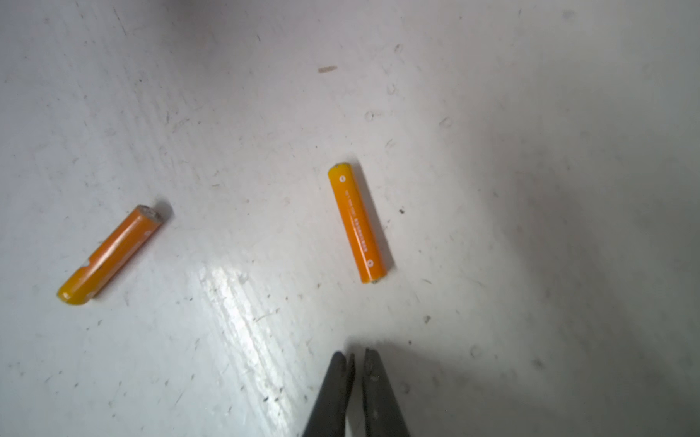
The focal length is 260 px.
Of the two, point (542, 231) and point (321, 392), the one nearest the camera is point (321, 392).
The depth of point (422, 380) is 10 centimetres.
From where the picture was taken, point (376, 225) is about 10 centimetres away.
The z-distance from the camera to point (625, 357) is 9 centimetres.
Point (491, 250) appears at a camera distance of 10 centimetres.
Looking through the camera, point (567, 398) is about 9 centimetres away.
